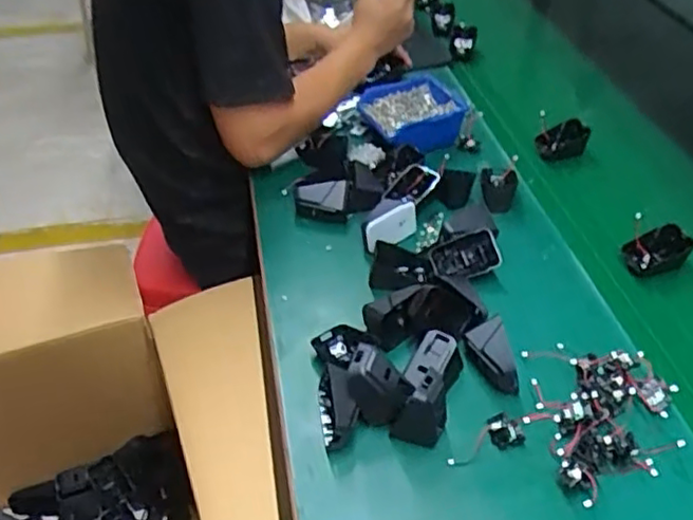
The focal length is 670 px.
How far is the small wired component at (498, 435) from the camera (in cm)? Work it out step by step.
Edges: (446, 460), (523, 433)
Actual span ≈ 7.1 cm
Apparent span = √((523 - 446)² + (460 - 433)²) = 82 px
Depth = focal length × actual span / apparent span = 670 × 7.1 / 82 = 58.0 cm
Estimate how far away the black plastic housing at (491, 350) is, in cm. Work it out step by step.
Edges: (489, 318), (514, 395)
Actual span ≈ 7.7 cm
Apparent span = √((514 - 489)² + (395 - 318)²) = 81 px
Depth = focal length × actual span / apparent span = 670 × 7.7 / 81 = 63.7 cm
